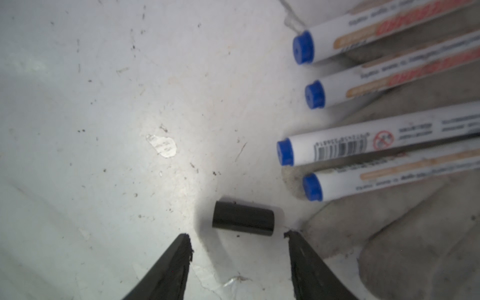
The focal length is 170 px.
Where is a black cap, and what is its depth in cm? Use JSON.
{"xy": [234, 217], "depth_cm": 9.3}
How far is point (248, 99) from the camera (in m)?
0.094
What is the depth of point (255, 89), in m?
0.093
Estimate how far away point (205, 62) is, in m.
0.093
